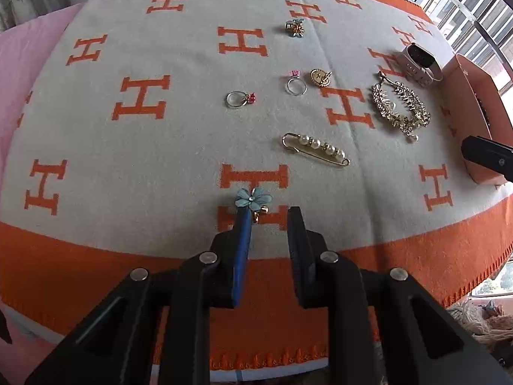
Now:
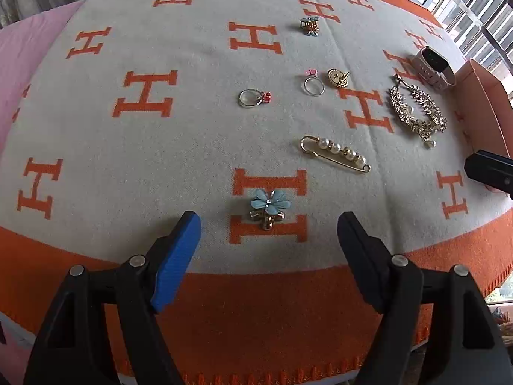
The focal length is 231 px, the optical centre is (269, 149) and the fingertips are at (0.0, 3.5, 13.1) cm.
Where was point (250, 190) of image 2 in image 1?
[236, 183]
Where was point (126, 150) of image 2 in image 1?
[125, 150]
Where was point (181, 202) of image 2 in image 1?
[174, 194]
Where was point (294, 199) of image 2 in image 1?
[276, 191]
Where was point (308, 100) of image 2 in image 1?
[291, 99]
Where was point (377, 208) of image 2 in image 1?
[357, 199]
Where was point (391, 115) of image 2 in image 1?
[372, 112]
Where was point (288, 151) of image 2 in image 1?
[271, 147]
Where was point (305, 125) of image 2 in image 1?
[287, 123]
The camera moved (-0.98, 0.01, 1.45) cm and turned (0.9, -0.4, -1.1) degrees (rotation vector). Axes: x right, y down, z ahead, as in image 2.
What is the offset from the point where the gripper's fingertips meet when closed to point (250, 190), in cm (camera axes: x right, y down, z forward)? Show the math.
Match in image 1: (236, 183)
Lens distortion: small
With the camera's turn undone = (236, 183) rotated by (-0.9, 0.4, 1.1) degrees = (237, 186)
Parallax in x = 237 - 250 = -13 px
Pixels from centre = 237 - 269 = -32 px
Depth = (focal length * move right - pixels from centre * move ahead) / parallax = (231 * (-0.98) - (-32) * 1.45) / (-13) = (-226.38 - (-46.4)) / (-13) = -179.98 / (-13) = 13.8 cm
Right of the camera = (x - centre x) * depth / focal length = (250 - 269) * 13.8 / 231 = -1.1 cm
Down from the camera = (y - centre y) * depth / focal length = (190 - 149) * 13.8 / 231 = 2.4 cm
From the fingertips = (right, down, depth) - fingertips = (-1.1, 2.4, 13.8) - (0.0, 3.5, 13.1) = (-1.1, -1.1, 0.7) cm
Between the fingers? maybe
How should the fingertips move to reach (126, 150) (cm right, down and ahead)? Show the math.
Match in image 1: (125, 150)
Lens distortion: too large to triangulate
Depth: about 13.0 cm
Right of the camera: about -9.3 cm
Down from the camera: about 0.1 cm
From the fingertips = (right, down, depth) - fingertips = (-9.3, 0.1, 13.0) - (0.0, 3.5, 13.1) = (-9.3, -3.4, -0.1) cm
Between the fingers? no
